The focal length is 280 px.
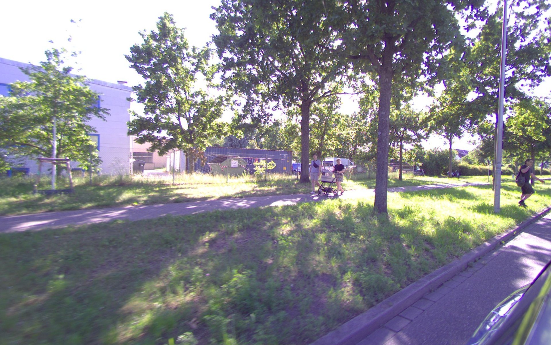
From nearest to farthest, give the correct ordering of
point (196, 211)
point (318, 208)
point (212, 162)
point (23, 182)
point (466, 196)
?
point (196, 211) < point (318, 208) < point (23, 182) < point (466, 196) < point (212, 162)

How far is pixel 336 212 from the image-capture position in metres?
7.99

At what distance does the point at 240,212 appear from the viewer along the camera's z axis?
7.17 metres

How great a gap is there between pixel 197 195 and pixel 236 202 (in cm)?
200

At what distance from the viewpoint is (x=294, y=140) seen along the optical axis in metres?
25.7

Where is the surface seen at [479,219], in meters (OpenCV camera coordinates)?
(5.24, 1.22, 7.18)

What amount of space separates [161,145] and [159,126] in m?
1.29

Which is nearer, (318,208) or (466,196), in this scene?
(318,208)

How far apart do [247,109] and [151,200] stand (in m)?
8.73

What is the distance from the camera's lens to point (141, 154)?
183ft

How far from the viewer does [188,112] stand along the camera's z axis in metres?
17.6

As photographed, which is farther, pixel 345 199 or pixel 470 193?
pixel 470 193

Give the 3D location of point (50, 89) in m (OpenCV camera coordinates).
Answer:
(-6.73, -2.34, 8.67)

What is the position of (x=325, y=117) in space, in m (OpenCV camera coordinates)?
(3.93, -3.61, 20.78)

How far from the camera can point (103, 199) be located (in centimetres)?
859

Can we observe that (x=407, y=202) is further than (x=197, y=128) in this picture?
No

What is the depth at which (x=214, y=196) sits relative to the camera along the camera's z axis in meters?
10.4

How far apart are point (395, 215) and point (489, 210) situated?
352 centimetres

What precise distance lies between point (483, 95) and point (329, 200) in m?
10.6

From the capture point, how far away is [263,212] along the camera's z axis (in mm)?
7095

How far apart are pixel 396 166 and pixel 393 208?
2419 centimetres

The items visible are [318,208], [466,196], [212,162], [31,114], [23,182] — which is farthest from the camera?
[212,162]

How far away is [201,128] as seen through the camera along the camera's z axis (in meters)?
15.7
